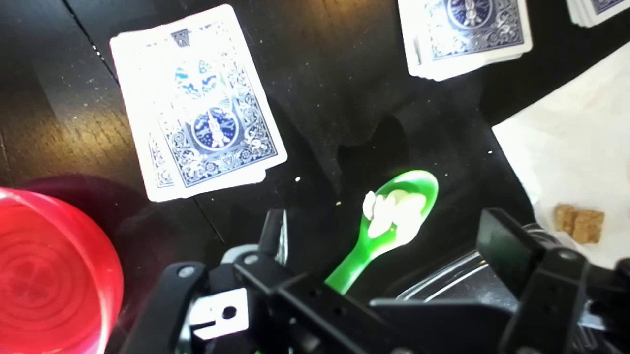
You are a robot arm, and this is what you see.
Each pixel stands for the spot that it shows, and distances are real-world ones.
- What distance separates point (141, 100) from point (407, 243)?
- 17.1 centimetres.
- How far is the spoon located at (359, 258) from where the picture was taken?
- 20.2 centimetres.
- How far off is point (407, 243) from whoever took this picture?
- 21.7 centimetres.
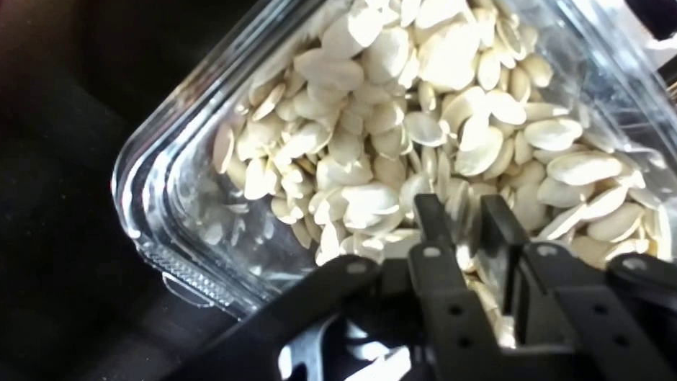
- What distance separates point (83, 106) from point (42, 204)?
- 4.8 centimetres.
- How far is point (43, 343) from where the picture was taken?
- 25.8 centimetres.
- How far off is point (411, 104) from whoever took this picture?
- 16.2 centimetres.
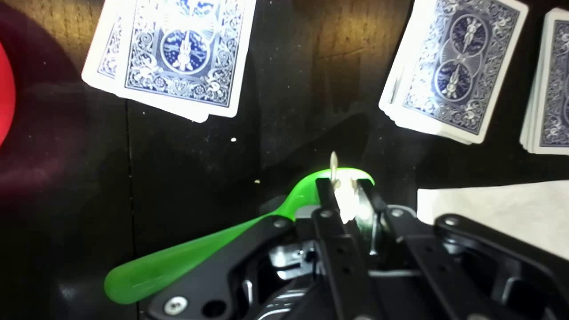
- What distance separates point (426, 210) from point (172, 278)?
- 15.7 centimetres.
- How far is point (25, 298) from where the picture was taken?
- 17.8 centimetres.
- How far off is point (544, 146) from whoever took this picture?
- 21.0 centimetres.
